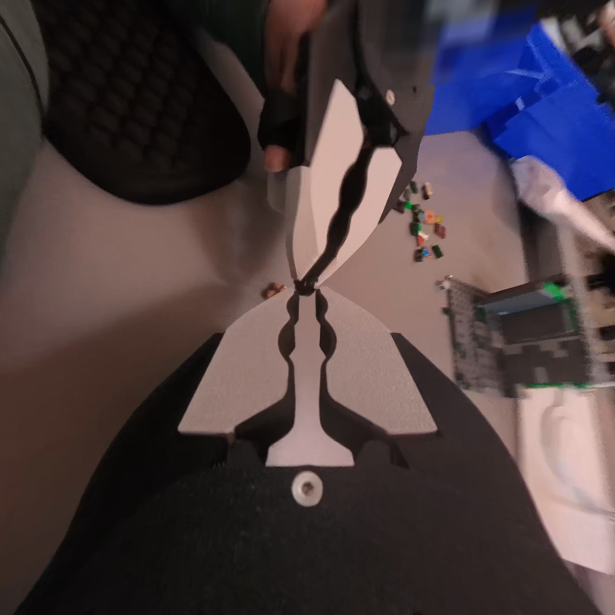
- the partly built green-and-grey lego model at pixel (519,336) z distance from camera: 29.3 centimeters
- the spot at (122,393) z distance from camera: 14.4 centimeters
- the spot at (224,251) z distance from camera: 19.2 centimeters
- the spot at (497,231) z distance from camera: 39.4 centimeters
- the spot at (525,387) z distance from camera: 28.5 centimeters
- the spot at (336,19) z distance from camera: 10.9 centimeters
